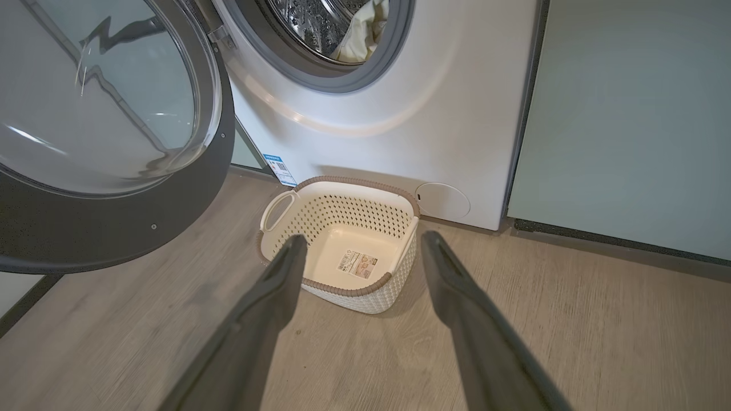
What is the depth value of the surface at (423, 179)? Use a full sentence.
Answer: The distance from the camera to the surface at (423, 179) is 526 mm.
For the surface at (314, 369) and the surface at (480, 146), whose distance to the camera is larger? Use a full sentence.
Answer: Between the surface at (480, 146) and the surface at (314, 369), the one that lies farther from the camera is the surface at (314, 369).
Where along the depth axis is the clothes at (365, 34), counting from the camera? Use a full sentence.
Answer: The clothes at (365, 34) lies at roughly 500 mm from the camera.
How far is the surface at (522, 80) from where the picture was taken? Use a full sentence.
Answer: The surface at (522, 80) lies at roughly 318 mm from the camera.
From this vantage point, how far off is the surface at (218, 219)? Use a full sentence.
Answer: The surface at (218, 219) appears at a camera distance of 840 mm.
